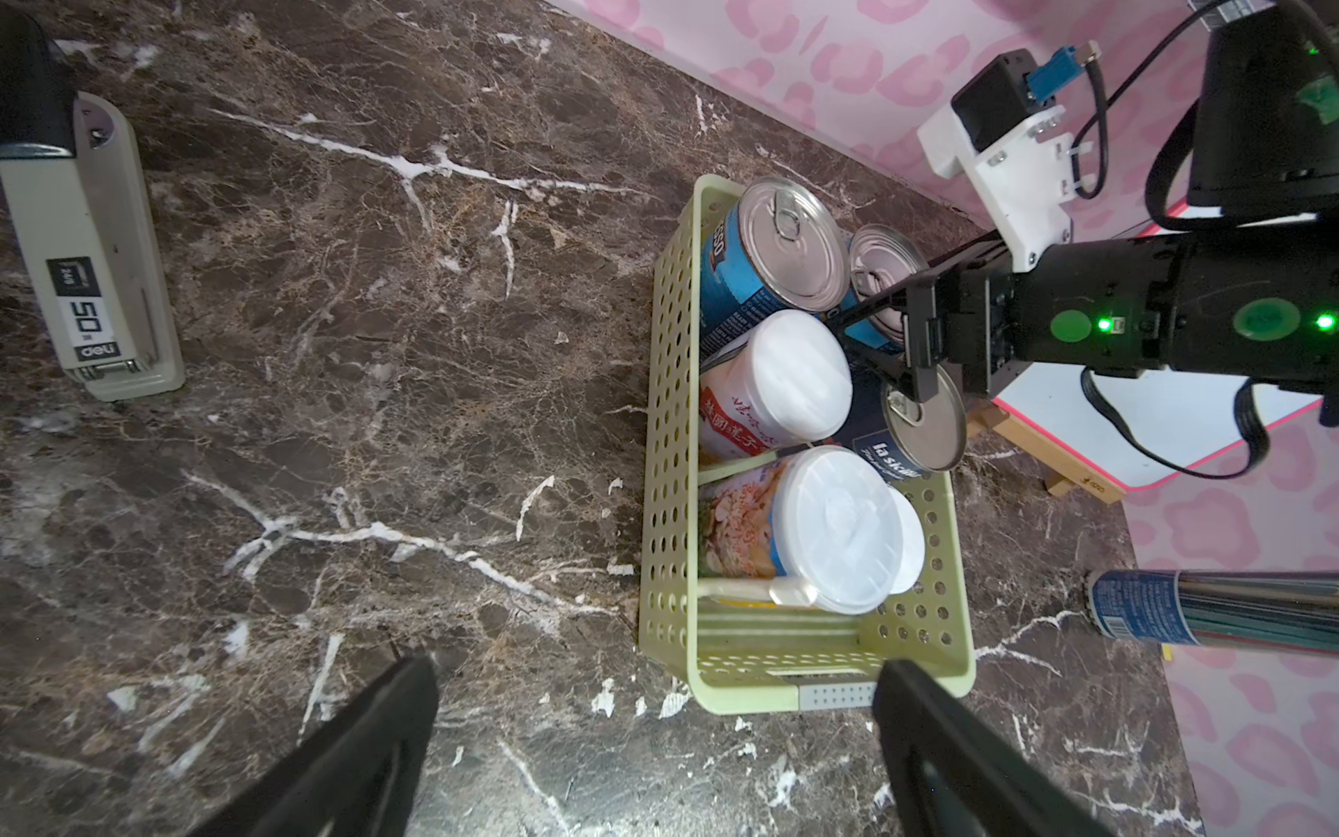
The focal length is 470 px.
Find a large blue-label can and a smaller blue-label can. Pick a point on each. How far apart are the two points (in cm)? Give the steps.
Large blue-label can: at (774, 254), depth ≈ 26.9 cm
Smaller blue-label can: at (909, 437), depth ≈ 28.5 cm
Difference in the image plane ≈ 13.1 cm
Depth difference = 28.5 − 26.9 = 1.6 cm
Straight-line distance = √(difference in the image plane² + depth difference²) = √(13.1² + 1.6²) = 13.2 cm
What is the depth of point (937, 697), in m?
0.083
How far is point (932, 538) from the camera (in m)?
0.329
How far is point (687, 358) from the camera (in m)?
0.279
